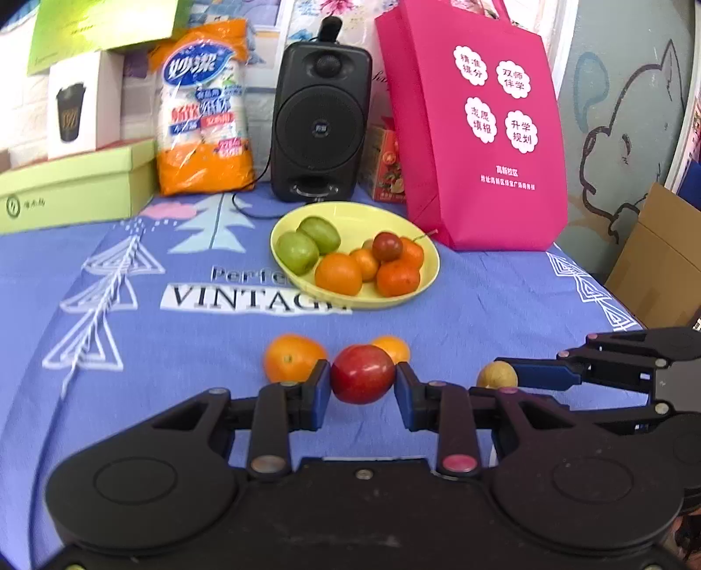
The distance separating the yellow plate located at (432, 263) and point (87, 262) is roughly 38 cm.
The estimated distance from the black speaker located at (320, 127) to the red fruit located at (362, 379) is 36 cm.
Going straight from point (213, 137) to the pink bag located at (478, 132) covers 37 cm.
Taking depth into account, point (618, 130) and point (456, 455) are 106 cm apart.
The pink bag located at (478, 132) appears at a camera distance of 40 cm.
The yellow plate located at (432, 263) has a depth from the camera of 35 cm.
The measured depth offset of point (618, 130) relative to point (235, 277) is 35 cm.
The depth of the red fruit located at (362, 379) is 14 cm.
